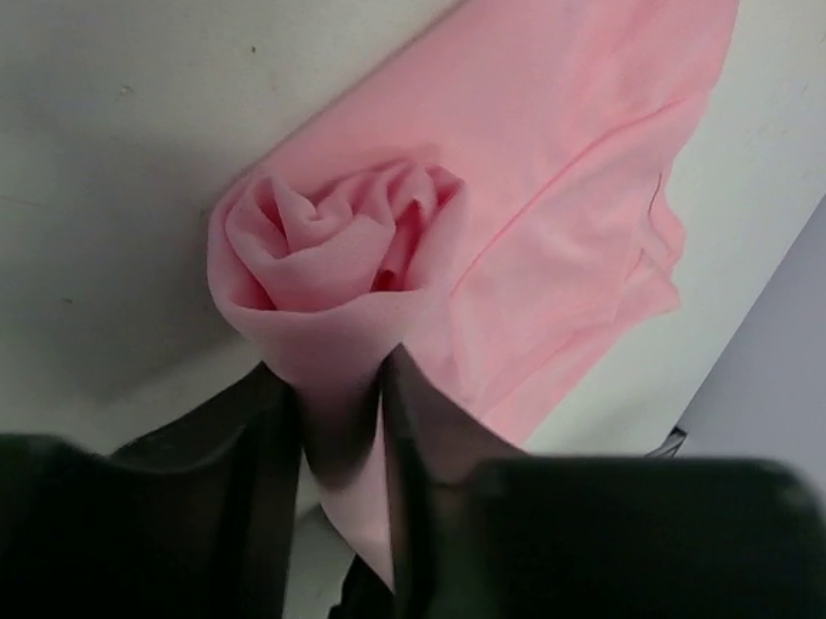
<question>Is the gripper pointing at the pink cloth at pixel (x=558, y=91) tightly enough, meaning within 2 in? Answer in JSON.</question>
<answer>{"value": false}</answer>
